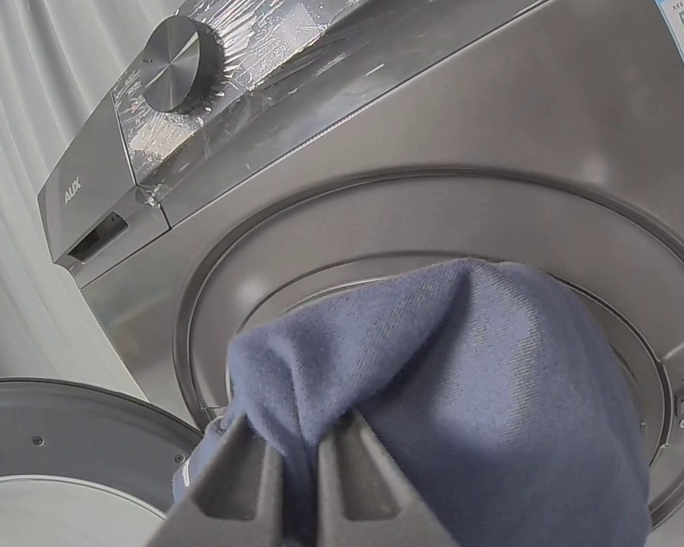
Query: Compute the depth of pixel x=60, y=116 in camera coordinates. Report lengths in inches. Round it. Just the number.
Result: 33
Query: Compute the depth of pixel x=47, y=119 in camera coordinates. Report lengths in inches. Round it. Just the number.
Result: 34
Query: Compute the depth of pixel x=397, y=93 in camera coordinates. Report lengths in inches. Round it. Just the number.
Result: 6
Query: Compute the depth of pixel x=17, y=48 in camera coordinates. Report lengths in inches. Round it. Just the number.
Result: 32
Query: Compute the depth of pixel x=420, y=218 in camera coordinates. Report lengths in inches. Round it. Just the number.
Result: 7
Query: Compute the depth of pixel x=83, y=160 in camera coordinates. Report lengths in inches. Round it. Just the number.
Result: 9
